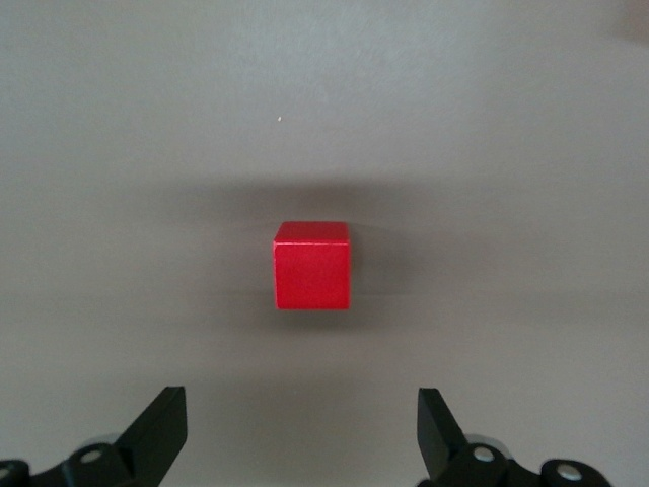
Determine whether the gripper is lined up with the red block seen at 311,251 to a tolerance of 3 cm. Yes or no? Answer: No
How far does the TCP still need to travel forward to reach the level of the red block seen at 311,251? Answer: 9.1 cm
